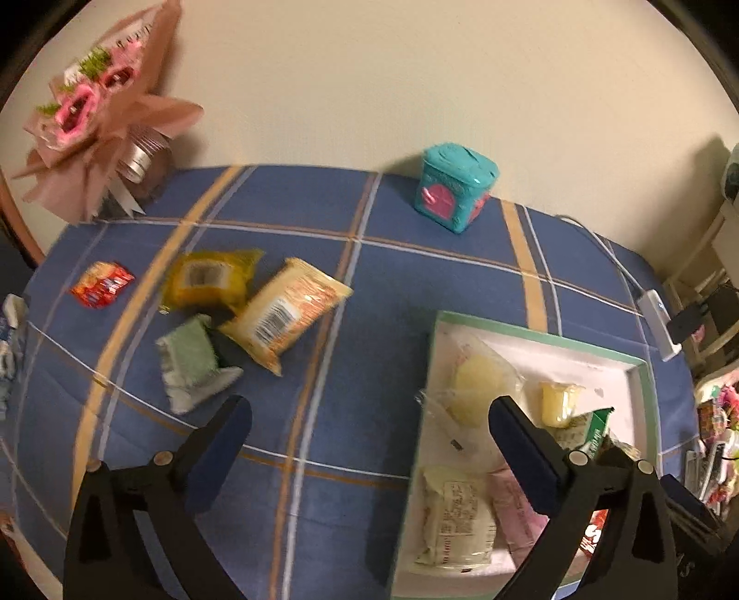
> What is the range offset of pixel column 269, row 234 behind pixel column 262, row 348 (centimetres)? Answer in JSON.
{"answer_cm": 9.8}
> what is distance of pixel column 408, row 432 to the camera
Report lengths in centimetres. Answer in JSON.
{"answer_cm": 20.5}
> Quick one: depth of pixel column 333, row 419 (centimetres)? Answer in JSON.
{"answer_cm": 20.6}
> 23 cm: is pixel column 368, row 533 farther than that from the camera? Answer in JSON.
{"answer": false}
